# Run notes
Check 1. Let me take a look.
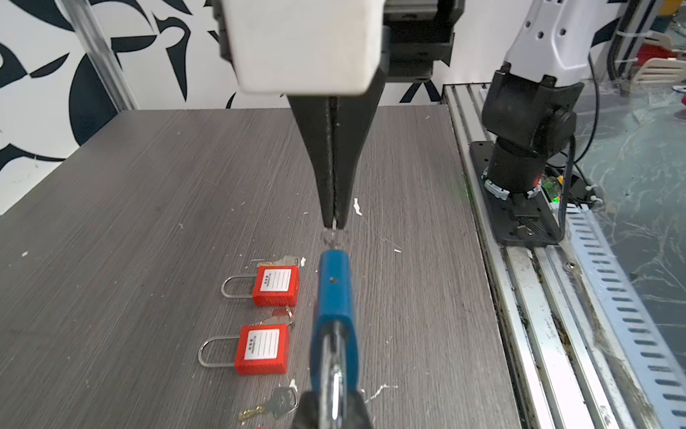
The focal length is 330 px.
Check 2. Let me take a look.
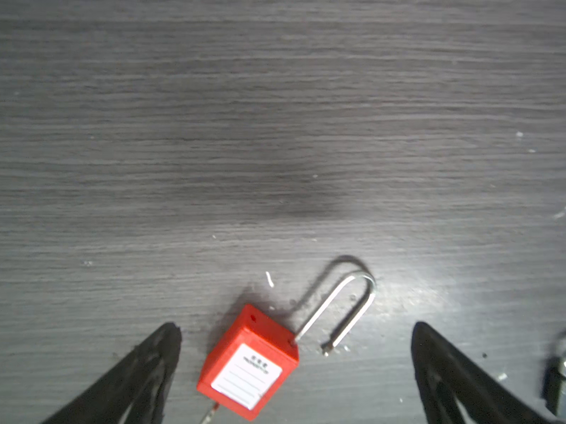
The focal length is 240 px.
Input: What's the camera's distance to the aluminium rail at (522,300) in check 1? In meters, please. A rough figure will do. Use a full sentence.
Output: The distance from the camera to the aluminium rail at (522,300) in check 1 is 0.35 m.
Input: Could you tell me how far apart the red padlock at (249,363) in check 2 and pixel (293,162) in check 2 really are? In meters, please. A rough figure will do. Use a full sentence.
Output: A string stretched from the red padlock at (249,363) in check 2 to pixel (293,162) in check 2 would measure 0.11 m.
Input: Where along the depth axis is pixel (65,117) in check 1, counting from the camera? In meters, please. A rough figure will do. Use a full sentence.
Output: Relative to the camera, pixel (65,117) in check 1 sits at a depth of 0.63 m.
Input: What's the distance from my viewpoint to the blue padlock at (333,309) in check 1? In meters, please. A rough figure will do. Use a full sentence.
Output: In camera coordinates, the blue padlock at (333,309) in check 1 has a depth of 0.09 m.
